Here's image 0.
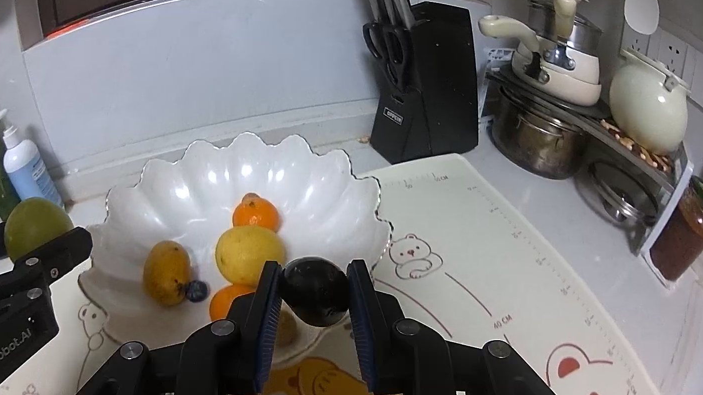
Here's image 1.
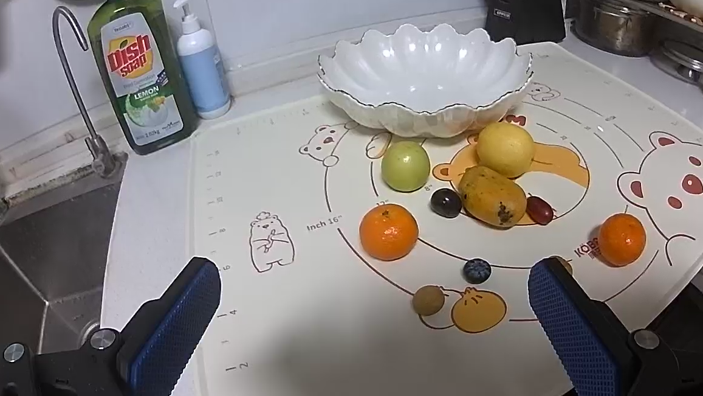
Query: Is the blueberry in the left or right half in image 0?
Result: Left
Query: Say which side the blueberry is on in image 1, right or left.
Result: Right
